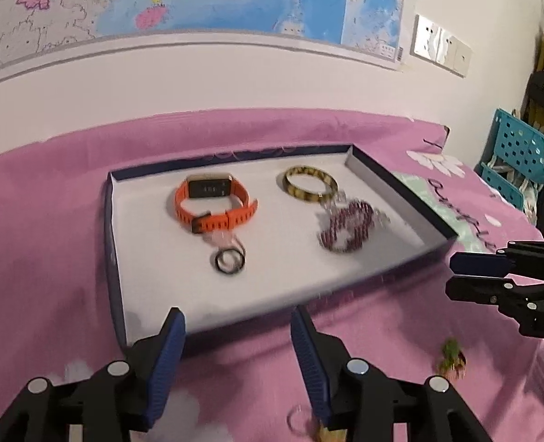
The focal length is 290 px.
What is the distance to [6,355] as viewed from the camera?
109 mm

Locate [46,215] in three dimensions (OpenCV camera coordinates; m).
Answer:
(-0.220, -0.010, 0.217)

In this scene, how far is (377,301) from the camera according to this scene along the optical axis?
0.20 m

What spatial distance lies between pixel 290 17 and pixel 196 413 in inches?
17.27

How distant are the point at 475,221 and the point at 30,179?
590 mm

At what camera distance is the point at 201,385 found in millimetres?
137

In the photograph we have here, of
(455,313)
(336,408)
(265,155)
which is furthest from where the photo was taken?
(265,155)

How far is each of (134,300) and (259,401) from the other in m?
0.10

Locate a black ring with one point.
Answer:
[230, 260]

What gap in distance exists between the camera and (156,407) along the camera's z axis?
0.209 feet

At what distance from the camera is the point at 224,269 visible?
20.5 cm

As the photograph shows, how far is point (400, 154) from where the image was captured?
0.44 metres

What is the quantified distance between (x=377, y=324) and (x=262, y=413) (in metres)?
0.10

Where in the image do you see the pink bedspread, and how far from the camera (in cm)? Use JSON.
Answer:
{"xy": [3, 289], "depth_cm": 14.5}

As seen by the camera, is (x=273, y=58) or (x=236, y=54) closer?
(x=236, y=54)

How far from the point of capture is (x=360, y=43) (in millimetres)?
389

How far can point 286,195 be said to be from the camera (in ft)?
0.96

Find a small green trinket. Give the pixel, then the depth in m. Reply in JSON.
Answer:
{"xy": [451, 355], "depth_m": 0.165}

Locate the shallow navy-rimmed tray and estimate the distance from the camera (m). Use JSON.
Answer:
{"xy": [109, 239], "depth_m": 0.177}

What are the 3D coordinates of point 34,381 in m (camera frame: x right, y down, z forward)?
(-0.068, 0.047, 0.051)

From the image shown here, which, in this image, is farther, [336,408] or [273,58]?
[273,58]
